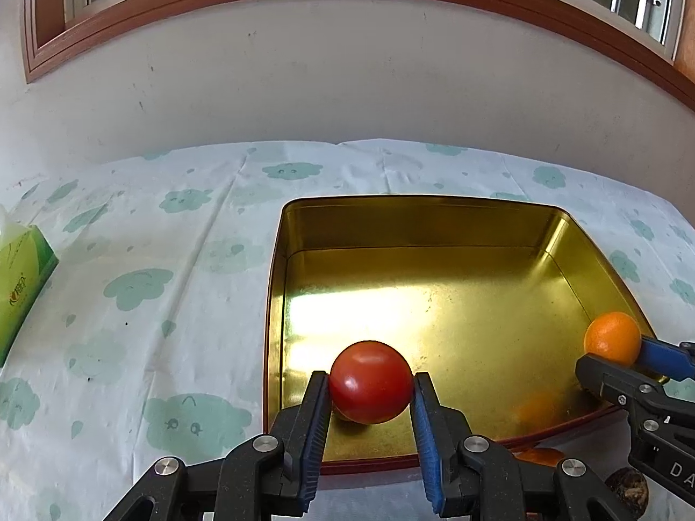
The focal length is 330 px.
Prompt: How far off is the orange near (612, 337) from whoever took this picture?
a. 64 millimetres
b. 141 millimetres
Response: b

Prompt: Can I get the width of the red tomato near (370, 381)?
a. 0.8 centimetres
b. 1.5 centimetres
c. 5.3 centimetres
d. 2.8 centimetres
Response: d

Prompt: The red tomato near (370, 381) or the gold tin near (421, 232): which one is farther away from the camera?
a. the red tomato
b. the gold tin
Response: b

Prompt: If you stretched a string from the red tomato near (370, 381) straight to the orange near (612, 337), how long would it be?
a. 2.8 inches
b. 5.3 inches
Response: b

